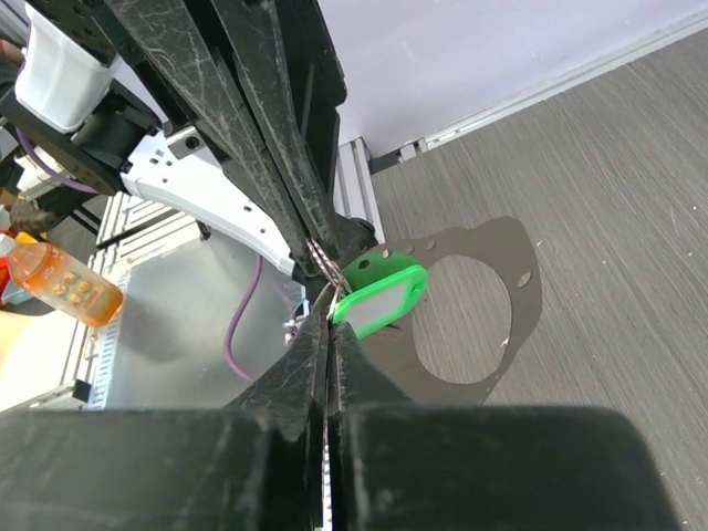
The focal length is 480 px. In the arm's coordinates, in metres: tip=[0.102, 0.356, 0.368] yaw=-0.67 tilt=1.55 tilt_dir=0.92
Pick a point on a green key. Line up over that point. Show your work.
Green key: at (378, 297)
Going straight down, the gripper lands at: (505, 528)
Gap right in the image ≈ 0.016 m, ignoring height (the point only appears left of the landing spot because of the viewpoint)
Gap up in the image ≈ 0.011 m
Image right, in the arm's axes = (cos(yaw), sin(yaw)) = (cos(-0.67), sin(-0.67)) = (0.784, -0.621)
Image up, in the arm's axes = (-sin(yaw), cos(yaw)) = (0.621, 0.784)
Move = gap right · image right + gap up · image up = 0.016 · (0.784, -0.621) + 0.011 · (0.621, 0.784) = (0.019, -0.001) m
New position = tip + move = (0.102, 0.356) + (0.019, -0.001) = (0.121, 0.355) m
Distance to move = √(0.019² + (-0.001)²) = 0.019 m
Already lined up (within 0.02 m)? 0.019 < 0.02, so yes
